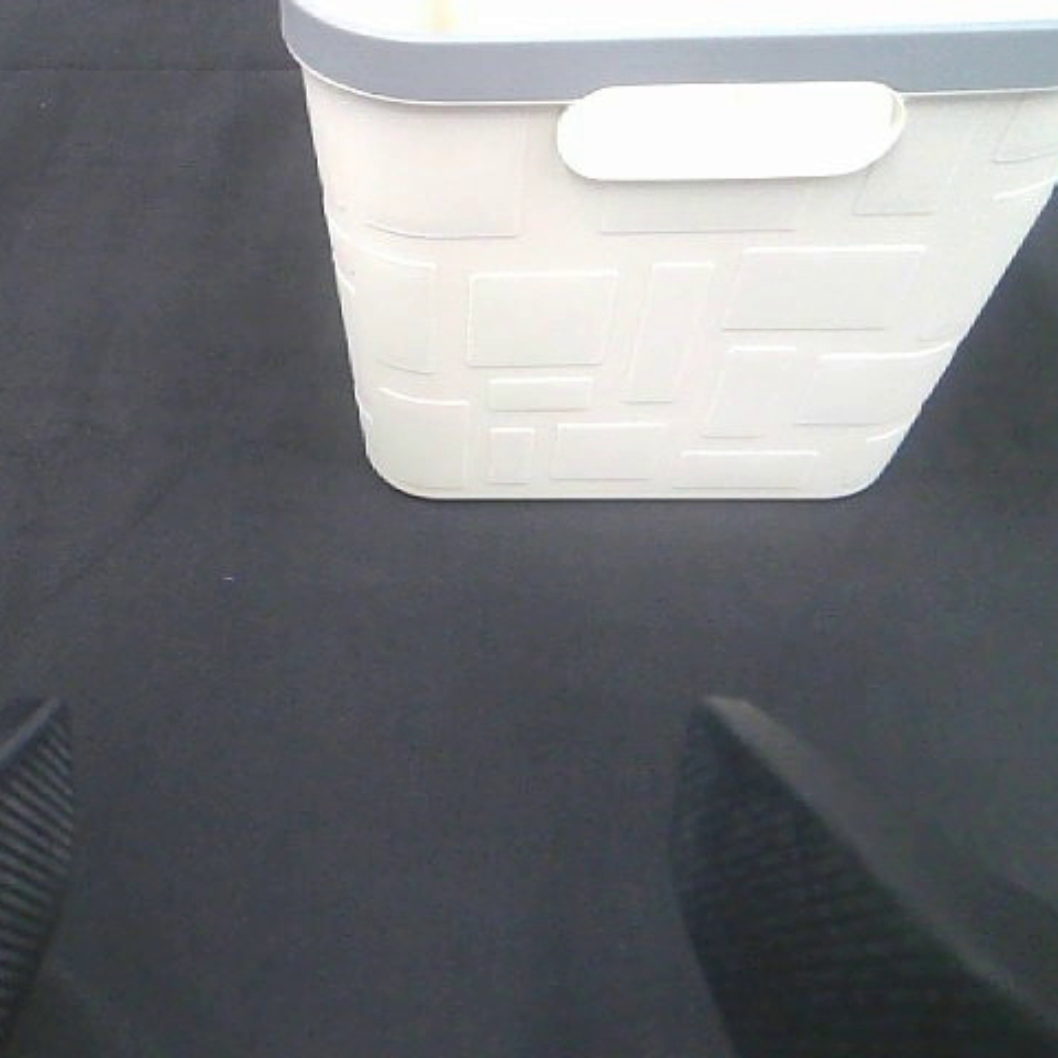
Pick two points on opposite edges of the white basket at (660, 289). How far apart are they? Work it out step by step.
Real size ≈ 22.3 cm
Edge pixels: (331, 250), (1017, 250)
Apparent size = 1017 - 331 = 686 px
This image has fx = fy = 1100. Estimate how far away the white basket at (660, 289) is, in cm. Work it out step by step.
Distance from the camera = focal length * real size / apparent size = 1100 * 22.3 / 686 = 35.8 cm
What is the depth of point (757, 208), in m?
0.341
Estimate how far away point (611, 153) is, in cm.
32.3
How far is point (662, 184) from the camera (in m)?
0.333
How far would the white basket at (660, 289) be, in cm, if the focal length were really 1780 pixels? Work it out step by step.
Distance from the camera = focal length * real size / apparent size = 1780 * 22.3 / 686 = 57.9 cm
